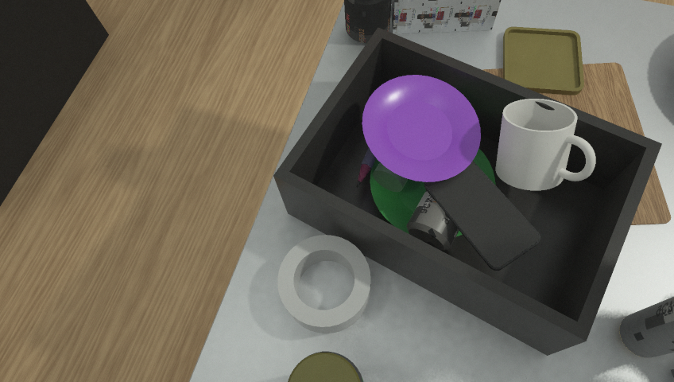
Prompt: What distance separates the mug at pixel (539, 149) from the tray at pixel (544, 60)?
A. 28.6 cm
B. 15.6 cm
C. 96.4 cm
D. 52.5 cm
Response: A. 28.6 cm

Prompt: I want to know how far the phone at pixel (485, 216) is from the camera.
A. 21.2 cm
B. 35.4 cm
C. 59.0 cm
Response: C. 59.0 cm

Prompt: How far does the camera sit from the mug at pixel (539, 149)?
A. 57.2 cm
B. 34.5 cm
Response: A. 57.2 cm

